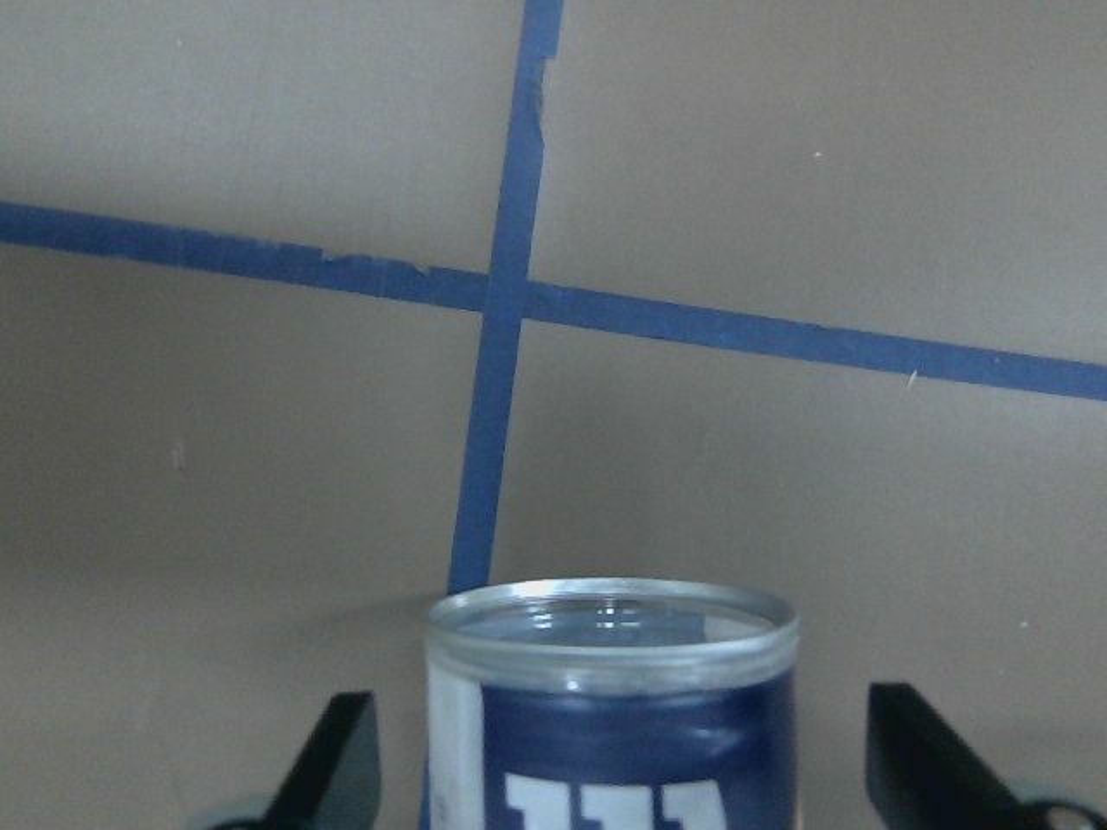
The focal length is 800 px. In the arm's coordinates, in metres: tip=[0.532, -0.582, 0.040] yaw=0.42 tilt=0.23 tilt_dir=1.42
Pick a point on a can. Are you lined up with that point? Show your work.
Can: at (647, 747)
Where the gripper would land: (586, 663)
Gap right in the picture ≈ 0.011 m
Gap up in the picture ≈ -0.016 m
Picture right, in the arm's axes = (cos(yaw), sin(yaw)) = (cos(0.42), sin(0.42)) = (0.913, 0.408)
Picture up, in the arm's axes = (-sin(yaw), cos(yaw)) = (-0.408, 0.913)
Move = gap right * picture right + gap up * picture up = 0.011 * (0.913, 0.408) + (-0.016) * (-0.408, 0.913) = (0.017, -0.010) m
Target = tip + move = (0.532, -0.582) + (0.017, -0.010) = (0.549, -0.592) m
Length of the move = sqrt(0.017^2 + (-0.010)^2) = 0.01972 m
Lined up (within 0.02 m)? 0.01972 < 0.02, so yes
